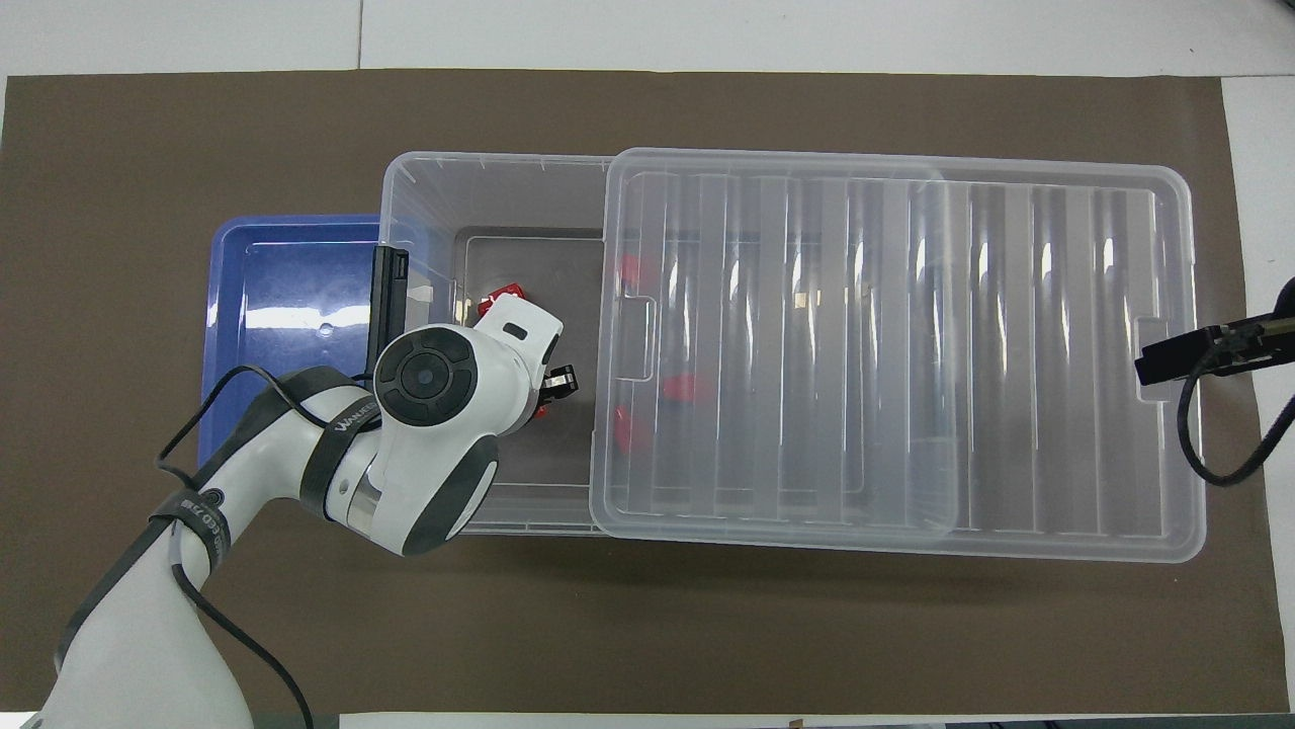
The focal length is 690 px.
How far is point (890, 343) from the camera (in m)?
0.681
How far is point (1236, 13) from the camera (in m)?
0.912
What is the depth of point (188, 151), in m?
0.888
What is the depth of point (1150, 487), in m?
0.655
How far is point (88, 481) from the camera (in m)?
0.843
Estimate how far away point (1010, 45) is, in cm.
91.2
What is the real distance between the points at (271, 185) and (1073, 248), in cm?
93.1
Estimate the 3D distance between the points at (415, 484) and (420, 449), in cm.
2.9
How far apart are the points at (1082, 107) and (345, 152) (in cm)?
94.8
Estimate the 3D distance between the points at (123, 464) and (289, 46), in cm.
56.9
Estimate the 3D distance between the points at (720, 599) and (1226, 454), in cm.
64.1
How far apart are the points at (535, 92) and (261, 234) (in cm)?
38.4
